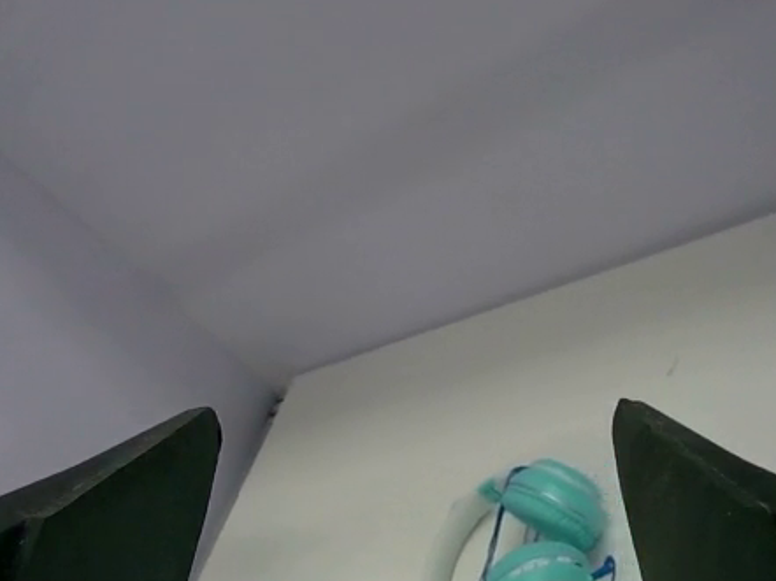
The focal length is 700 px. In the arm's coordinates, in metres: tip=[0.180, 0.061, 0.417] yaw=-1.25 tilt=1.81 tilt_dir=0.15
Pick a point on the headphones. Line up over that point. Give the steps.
Headphones: at (532, 580)
Where the gripper would land: below the image
Gap right in the image ≈ -0.132 m
Gap up in the image ≈ 0.211 m
Image right, in the arm's axes = (cos(yaw), sin(yaw)) = (cos(-1.25), sin(-1.25)) = (0.315, -0.949)
Image up, in the arm's axes = (-sin(yaw), cos(yaw)) = (0.949, 0.315)
Move = gap right * image right + gap up * image up = -0.132 * (0.315, -0.949) + 0.211 * (0.949, 0.315) = (0.159, 0.192) m
New position = tip + move = (0.180, 0.061) + (0.159, 0.192) = (0.339, 0.253) m
Distance to move = sqrt(0.159^2 + 0.192^2) = 0.249 m
Lined up to begin with (within 0.02 m)? 0.249 >= 0.02, so no
